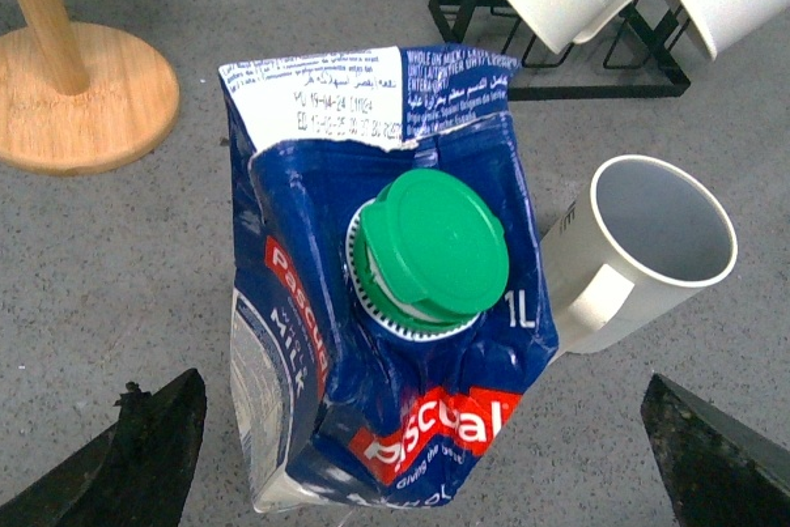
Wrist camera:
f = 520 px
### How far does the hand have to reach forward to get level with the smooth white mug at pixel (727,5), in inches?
14.0 inches

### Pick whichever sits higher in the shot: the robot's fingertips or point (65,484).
The robot's fingertips

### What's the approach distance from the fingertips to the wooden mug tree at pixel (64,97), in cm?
27.1 centimetres

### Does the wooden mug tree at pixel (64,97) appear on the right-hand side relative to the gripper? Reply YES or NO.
NO

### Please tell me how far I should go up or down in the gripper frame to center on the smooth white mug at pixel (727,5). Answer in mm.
Up by 61 millimetres

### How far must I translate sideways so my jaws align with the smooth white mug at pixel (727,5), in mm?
Right by 252 millimetres

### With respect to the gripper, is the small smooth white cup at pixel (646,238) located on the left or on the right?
Right

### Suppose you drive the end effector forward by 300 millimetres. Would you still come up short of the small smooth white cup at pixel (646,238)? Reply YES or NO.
NO

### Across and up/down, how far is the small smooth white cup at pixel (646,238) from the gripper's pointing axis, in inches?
Right by 6.2 inches, then down by 2.4 inches

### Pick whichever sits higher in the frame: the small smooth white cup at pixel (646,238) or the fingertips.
The small smooth white cup at pixel (646,238)

